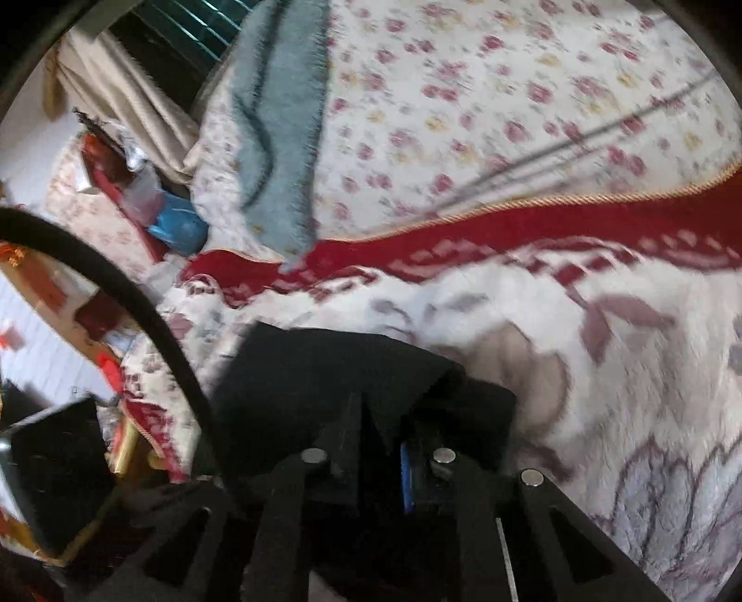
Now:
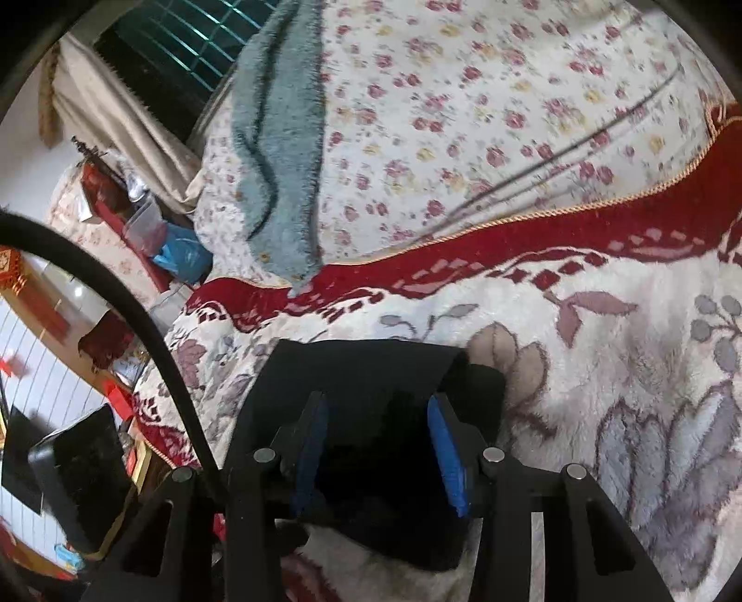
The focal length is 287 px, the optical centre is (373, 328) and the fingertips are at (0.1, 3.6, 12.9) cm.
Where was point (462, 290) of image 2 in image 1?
[468, 278]
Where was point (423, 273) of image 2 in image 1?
[425, 255]
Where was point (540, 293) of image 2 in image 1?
[562, 291]
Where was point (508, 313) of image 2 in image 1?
[523, 311]
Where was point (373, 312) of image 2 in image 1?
[366, 296]
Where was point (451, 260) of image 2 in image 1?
[457, 242]
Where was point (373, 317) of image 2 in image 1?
[365, 302]
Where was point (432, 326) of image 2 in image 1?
[431, 318]
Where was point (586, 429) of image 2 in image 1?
[608, 472]
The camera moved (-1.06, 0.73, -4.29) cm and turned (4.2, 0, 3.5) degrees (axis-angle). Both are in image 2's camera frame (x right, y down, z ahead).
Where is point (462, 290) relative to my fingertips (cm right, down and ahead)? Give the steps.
Match in image 1: (468, 278)
Lens distortion: small
Corrected for the turn = (468, 278) rotated by (-4.2, 0, -3.5) degrees = (464, 294)
Parallax in y = 294 - 290 = 4 px, too small to triangulate
Depth ≈ 27.8 cm
Right of the camera ≈ 8.9 cm
Down from the camera ≈ -3.9 cm
From the fingertips = (right, down, depth) - fingertips = (8.9, -3.9, 27.8) - (0.1, 3.6, 12.9) = (8.8, -7.5, 14.9) cm
Would the fingertips close on that exact spot? no
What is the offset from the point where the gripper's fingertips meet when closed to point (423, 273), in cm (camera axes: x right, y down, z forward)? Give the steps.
Match in image 1: (425, 255)
Lens distortion: small
Corrected for the turn = (425, 255) rotated by (-4.2, 0, -3.5) degrees = (420, 274)
Parallax in x = 420 - 423 = -3 px, too small to triangulate
Depth ≈ 36.0 cm
Right of the camera ≈ 6.4 cm
Down from the camera ≈ -7.1 cm
From the fingertips = (right, down, depth) - fingertips = (6.4, -7.1, 36.0) - (0.1, 3.6, 12.9) = (6.3, -10.7, 23.1) cm
Would the fingertips close on that exact spot? no
